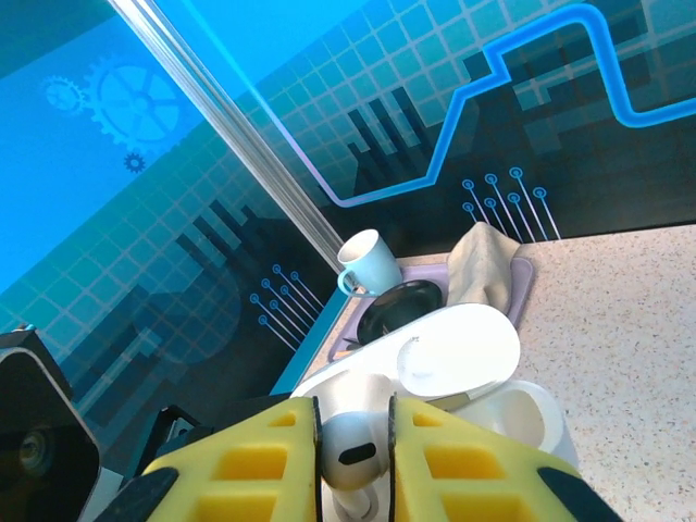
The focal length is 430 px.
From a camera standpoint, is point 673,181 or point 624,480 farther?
point 673,181

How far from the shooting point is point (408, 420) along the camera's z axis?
7.9cm

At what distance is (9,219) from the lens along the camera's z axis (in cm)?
54.3

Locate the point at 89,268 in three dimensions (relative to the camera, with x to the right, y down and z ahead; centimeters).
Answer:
(-36.9, 0.4, 60.0)

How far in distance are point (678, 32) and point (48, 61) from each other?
0.753 metres

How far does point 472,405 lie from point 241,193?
732mm

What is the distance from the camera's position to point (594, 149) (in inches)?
19.85

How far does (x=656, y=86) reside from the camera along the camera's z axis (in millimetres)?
429

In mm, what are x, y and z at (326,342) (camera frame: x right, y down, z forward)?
(-41, 139, 774)

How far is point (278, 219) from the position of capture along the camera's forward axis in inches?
32.64

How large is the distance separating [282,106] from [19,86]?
1.175 ft

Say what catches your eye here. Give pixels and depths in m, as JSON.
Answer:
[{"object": "white pebble-shaped charging case", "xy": [512, 419], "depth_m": 0.096}]

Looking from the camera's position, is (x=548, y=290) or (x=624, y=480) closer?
(x=624, y=480)

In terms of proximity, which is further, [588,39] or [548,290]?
[548,290]

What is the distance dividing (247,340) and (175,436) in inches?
24.78

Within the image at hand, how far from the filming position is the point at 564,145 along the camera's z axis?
517 mm

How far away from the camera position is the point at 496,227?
0.663m

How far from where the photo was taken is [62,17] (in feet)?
1.979
